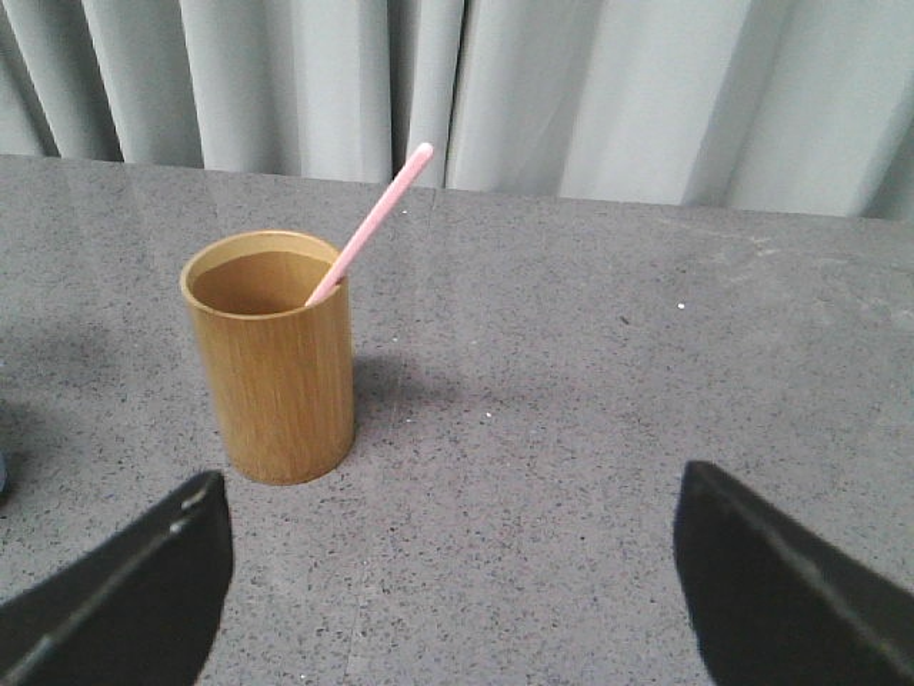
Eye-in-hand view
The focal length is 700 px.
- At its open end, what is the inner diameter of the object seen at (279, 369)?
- About 0.074 m
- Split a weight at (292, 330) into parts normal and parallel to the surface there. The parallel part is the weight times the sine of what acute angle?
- About 87 deg
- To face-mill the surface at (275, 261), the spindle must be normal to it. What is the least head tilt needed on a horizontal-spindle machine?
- About 6 deg
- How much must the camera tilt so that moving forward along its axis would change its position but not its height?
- About 41 deg
